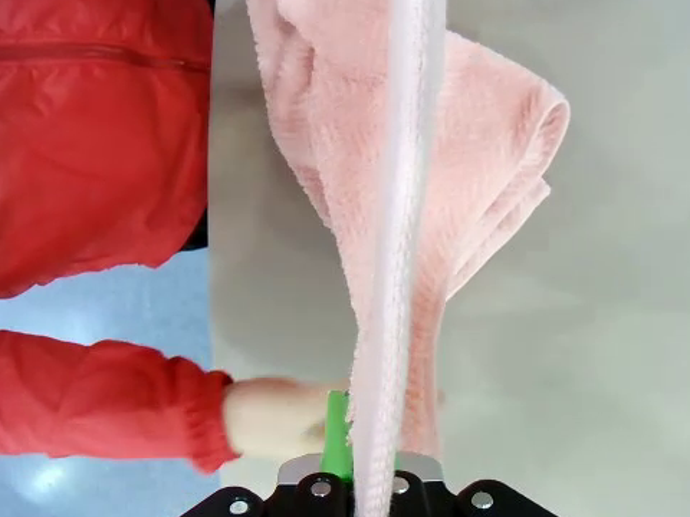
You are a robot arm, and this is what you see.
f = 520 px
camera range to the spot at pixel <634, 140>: 0.394 meters
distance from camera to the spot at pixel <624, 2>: 0.376 meters
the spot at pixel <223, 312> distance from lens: 0.558 meters
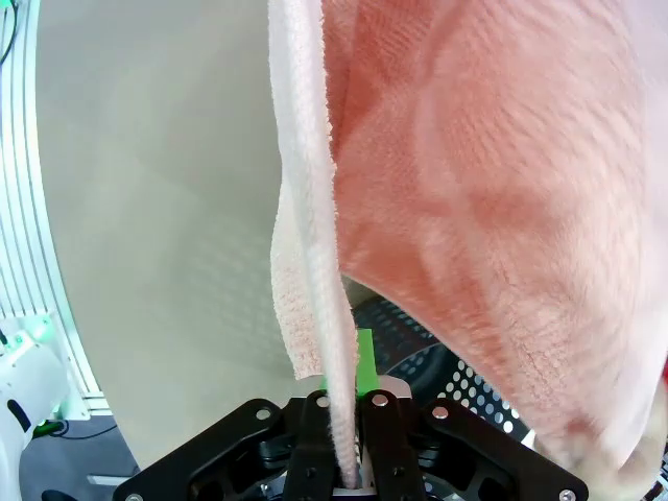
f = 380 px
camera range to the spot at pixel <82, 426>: 1.533 meters
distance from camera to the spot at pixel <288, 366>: 0.520 meters
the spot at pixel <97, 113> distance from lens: 0.376 meters
